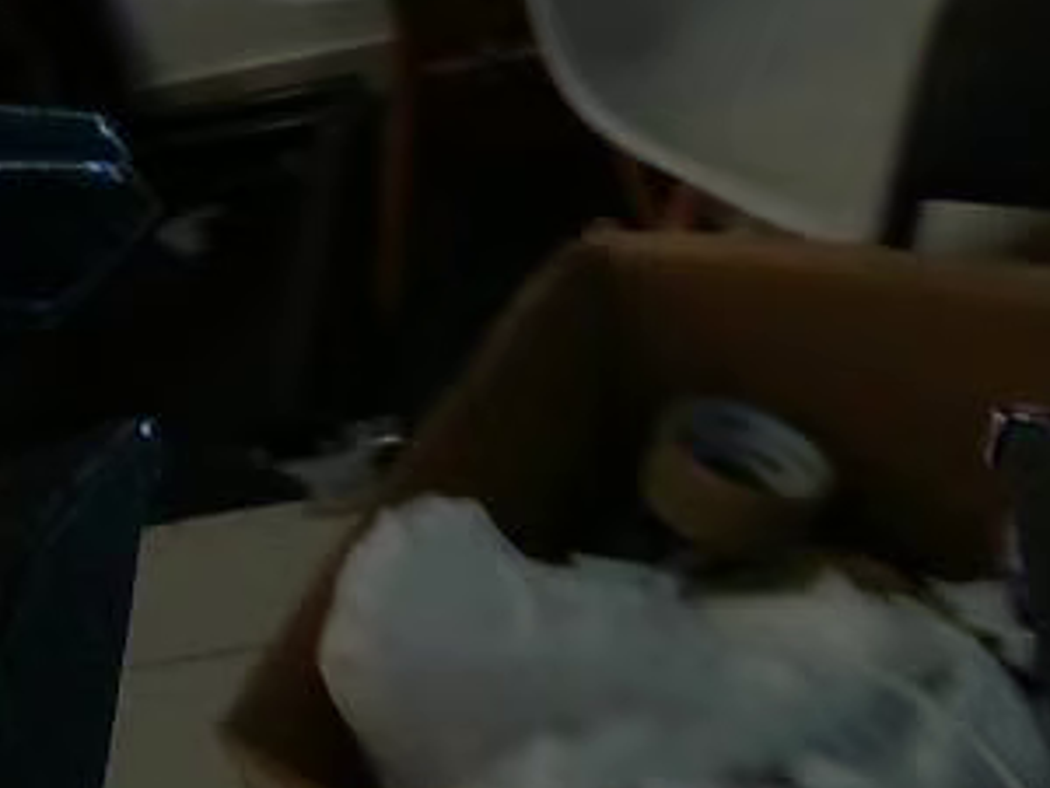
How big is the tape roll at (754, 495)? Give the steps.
True span ≈ 7.2 cm
Endpoints: (653, 445), (813, 525)
Span in the image = sqrt((813 - 653)^2 + (525 - 445)^2) = 179 px
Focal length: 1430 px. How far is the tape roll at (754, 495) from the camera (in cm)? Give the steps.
Distance = focal length * true span / span in the image = 1430 * 7.2 / 179 = 57.5 cm
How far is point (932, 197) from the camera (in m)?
0.595
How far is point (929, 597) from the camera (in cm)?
51.5
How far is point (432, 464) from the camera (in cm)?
56.8
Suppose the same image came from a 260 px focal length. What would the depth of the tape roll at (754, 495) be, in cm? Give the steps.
Distance = focal length * true span / span in the image = 260 * 7.2 / 179 = 10.5 cm
